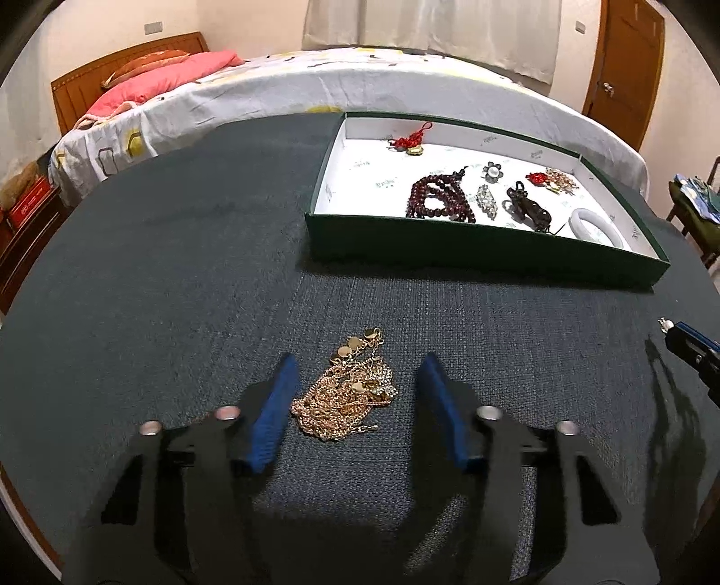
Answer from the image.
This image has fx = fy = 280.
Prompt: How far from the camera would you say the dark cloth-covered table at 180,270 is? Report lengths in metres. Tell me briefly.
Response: It's about 0.161 meters away.

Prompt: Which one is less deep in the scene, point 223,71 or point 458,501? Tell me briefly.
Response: Looks like point 458,501.

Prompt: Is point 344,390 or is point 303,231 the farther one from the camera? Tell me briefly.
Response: The more distant is point 303,231.

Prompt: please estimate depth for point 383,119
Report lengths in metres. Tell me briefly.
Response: Estimated at 0.271 meters.

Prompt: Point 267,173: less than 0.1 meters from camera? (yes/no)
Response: No.

